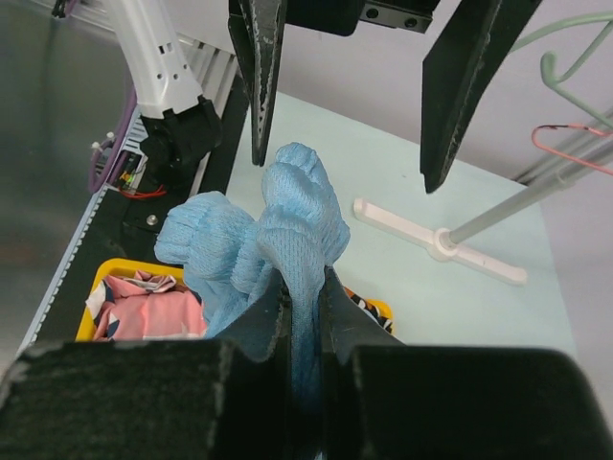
Of the point at x=561, y=200 and the point at x=482, y=21, the one in front from the camera's view is the point at x=482, y=21.
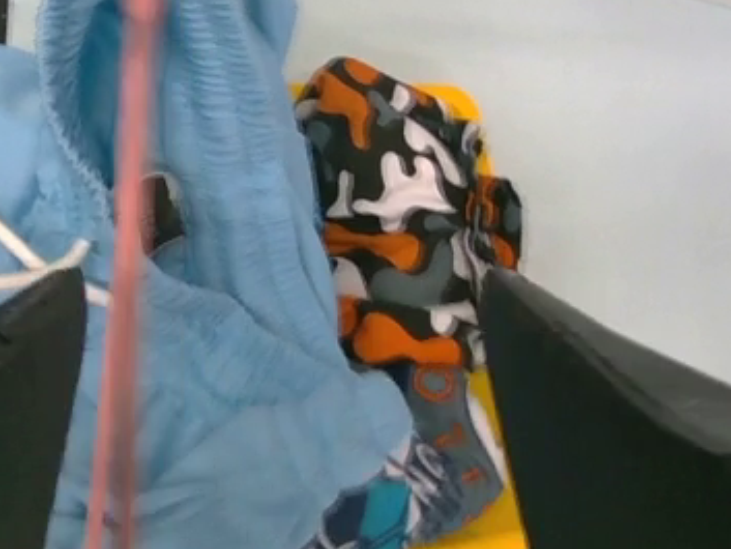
Of the point at x=655, y=119 and the point at x=30, y=262, the one in front from the camera's view is the point at x=30, y=262.
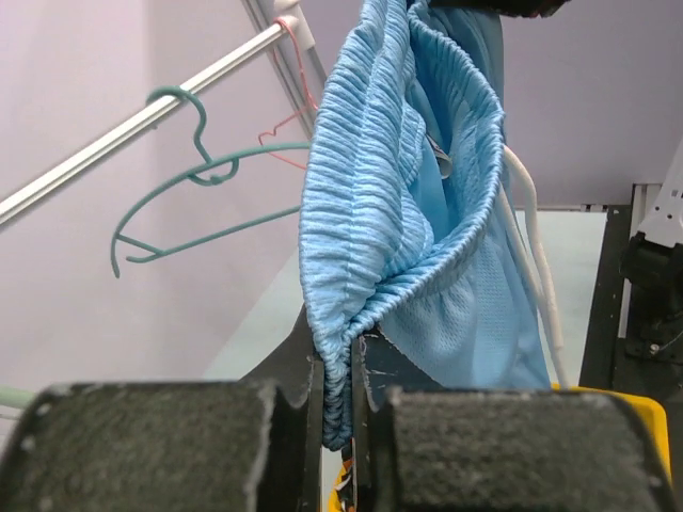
Of the point at x=216, y=273 and the point at x=254, y=399, the one in front from the camera's view is the point at x=254, y=399.
